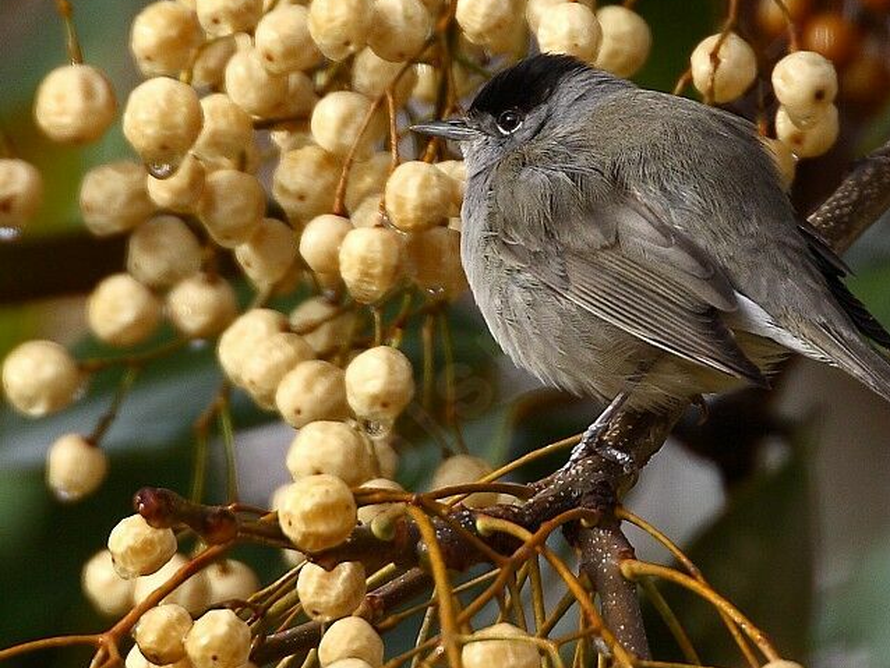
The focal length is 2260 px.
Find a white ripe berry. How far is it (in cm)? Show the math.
Location: (162, 120)
Opposite edges: (158, 165), (166, 78)
Apparent size = sqrt((166 - 158)**2 + (165 - 78)**2) = 87 px
True size ~ 1.5 cm
Distance from the camera = focal length * true size / apparent size = 2260 * 1.5 / 87 = 39.0 cm
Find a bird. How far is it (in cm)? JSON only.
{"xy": [647, 246], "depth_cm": 48.2}
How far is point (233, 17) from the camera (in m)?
0.410
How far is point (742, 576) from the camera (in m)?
0.497
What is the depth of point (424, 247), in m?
0.412
